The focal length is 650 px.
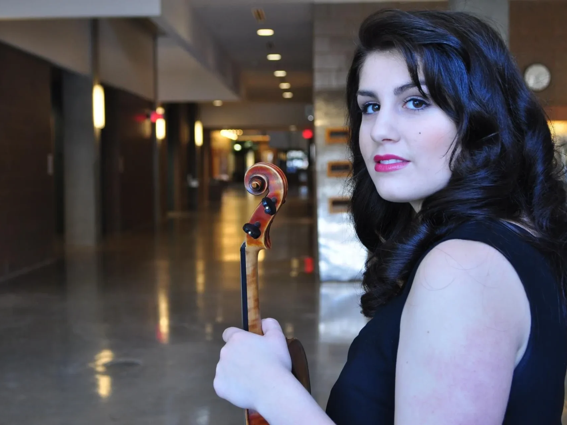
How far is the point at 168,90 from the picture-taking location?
43.3 feet

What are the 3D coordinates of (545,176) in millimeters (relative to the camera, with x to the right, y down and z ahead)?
(379, -53, 947)

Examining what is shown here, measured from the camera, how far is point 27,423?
294 cm

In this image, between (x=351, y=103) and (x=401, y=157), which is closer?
(x=401, y=157)

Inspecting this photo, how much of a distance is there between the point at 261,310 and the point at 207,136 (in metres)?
17.1

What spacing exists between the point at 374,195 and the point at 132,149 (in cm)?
1122

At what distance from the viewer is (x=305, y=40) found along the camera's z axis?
973 centimetres

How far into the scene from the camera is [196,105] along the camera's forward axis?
18.8 m

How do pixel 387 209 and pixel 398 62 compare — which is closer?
pixel 398 62

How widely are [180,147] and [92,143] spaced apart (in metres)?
7.86

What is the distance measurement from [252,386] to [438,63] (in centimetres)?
50

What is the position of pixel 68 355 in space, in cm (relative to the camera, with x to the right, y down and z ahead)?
(-132, 88, 396)

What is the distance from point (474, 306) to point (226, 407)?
8.61 feet

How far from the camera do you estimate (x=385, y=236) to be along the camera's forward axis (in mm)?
1259

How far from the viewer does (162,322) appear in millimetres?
4843

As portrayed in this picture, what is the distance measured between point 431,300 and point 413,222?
0.72 ft

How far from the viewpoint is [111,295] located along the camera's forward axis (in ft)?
19.2

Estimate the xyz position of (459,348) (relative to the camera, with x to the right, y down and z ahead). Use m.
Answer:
(0.19, 0.15, 0.71)

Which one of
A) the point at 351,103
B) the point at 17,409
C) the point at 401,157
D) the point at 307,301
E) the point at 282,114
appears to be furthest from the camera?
the point at 282,114

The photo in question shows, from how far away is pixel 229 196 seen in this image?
2559cm

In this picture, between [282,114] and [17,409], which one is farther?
[282,114]

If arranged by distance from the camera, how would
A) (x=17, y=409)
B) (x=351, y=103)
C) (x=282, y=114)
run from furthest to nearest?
(x=282, y=114) → (x=17, y=409) → (x=351, y=103)

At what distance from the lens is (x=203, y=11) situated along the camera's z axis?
7.78 meters
